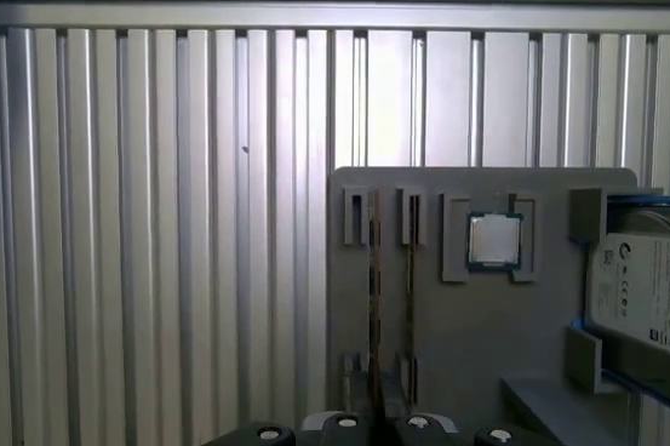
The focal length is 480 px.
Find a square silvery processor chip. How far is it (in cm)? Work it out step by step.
Location: (494, 232)
Edges: (493, 269), (495, 213)
Size in pixels = sqrt((495 - 493)**2 + (269 - 213)**2) = 56 px
Real size ~ 3.6 cm
Distance from the camera = focal length * real size / size in pixels = 480 * 3.6 / 56 = 30.9 cm
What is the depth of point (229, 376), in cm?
33.1
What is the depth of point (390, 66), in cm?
31.9
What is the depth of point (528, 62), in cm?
32.1
